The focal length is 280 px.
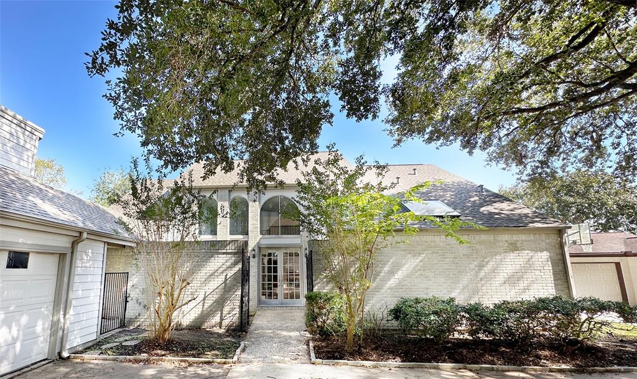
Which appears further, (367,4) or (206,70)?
(367,4)

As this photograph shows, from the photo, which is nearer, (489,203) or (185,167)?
(185,167)

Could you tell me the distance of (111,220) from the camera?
8.48m

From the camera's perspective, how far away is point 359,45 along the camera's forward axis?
5.31 meters

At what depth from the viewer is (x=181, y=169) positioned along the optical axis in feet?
19.1

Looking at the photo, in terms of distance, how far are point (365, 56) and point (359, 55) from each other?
125mm

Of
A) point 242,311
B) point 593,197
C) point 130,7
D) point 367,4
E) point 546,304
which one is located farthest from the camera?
point 593,197

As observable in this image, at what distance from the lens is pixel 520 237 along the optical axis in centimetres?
838

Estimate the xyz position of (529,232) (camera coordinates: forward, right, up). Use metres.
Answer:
(8.38, 6.42, -1.30)

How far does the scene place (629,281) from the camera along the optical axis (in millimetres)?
11672

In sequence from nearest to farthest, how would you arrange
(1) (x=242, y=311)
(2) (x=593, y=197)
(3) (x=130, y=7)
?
(3) (x=130, y=7)
(1) (x=242, y=311)
(2) (x=593, y=197)

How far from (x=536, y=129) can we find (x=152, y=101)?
10.0 meters

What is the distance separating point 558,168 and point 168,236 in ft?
42.7

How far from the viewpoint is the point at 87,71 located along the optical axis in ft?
11.5

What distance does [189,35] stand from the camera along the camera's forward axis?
3.40 m

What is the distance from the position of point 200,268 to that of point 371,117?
6948mm

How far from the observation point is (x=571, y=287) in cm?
796

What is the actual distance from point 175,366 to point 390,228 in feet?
16.6

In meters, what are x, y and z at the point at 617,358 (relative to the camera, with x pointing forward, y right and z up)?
(5.75, 6.23, -3.53)

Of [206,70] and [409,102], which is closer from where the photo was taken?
[206,70]

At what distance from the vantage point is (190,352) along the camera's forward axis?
19.9ft

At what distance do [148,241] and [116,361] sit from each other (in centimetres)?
246

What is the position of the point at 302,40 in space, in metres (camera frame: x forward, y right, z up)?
(4.96, -0.30, 2.68)
